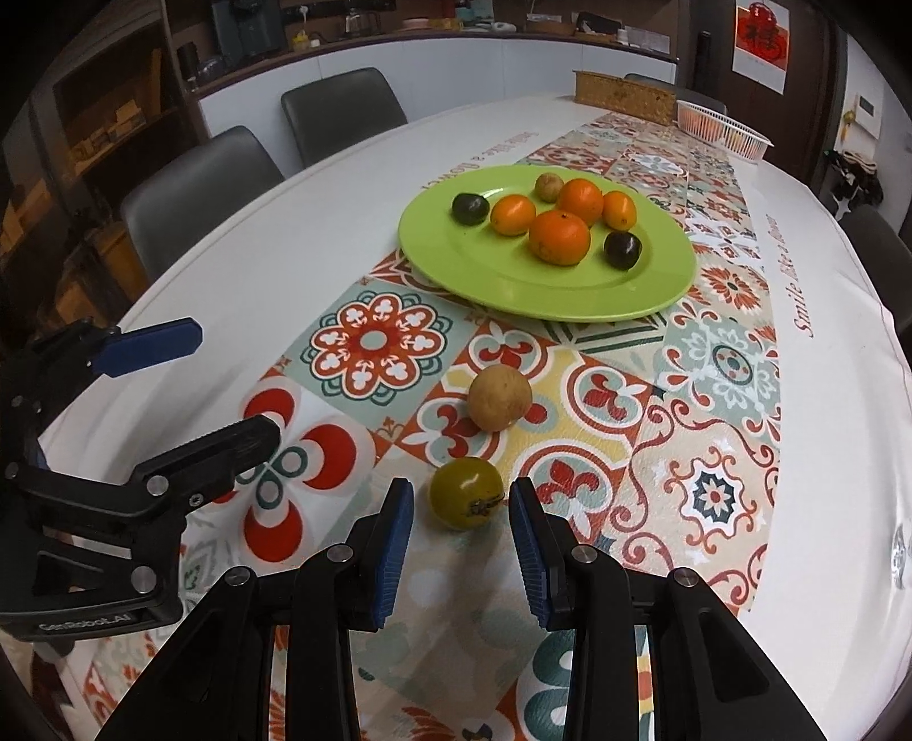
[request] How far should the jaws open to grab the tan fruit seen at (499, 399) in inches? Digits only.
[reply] 1.1
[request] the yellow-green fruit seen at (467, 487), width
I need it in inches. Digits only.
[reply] 1.1
